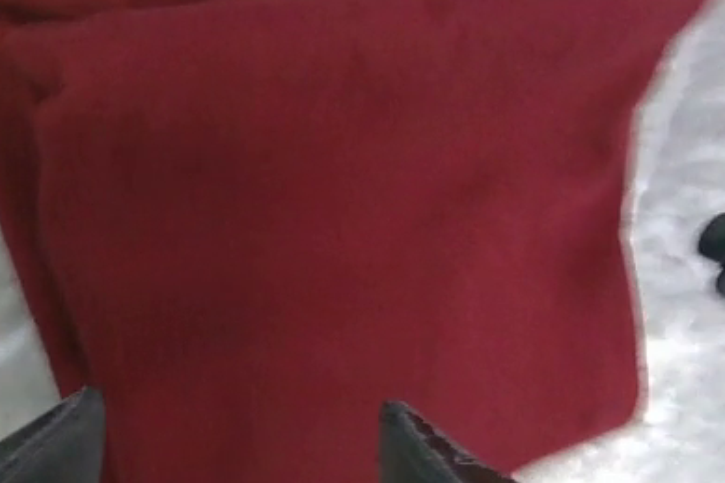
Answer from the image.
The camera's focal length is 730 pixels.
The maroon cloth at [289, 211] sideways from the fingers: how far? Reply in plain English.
Roughly 1.2 centimetres right.
